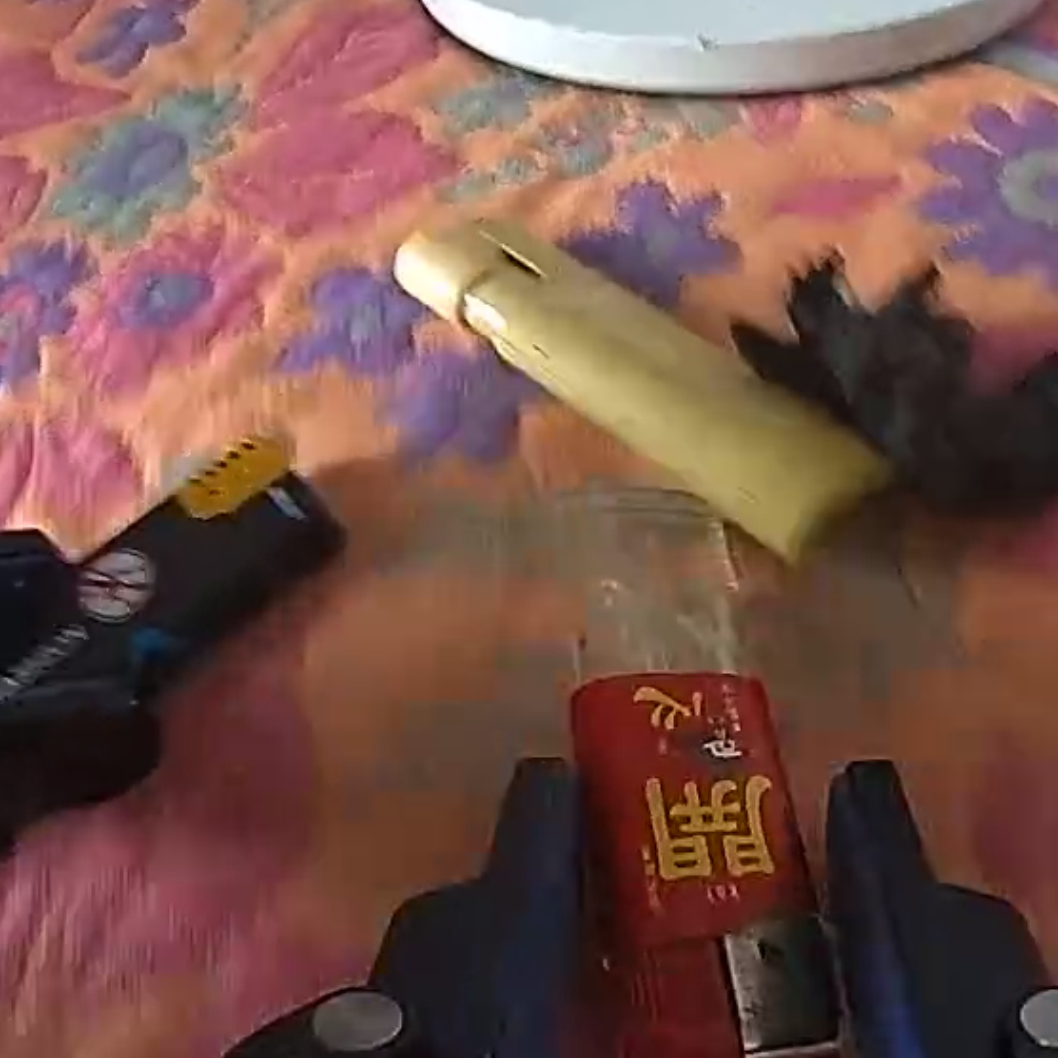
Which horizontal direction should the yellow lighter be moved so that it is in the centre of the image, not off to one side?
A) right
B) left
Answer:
B
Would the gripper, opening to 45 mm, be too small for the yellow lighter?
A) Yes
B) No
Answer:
B
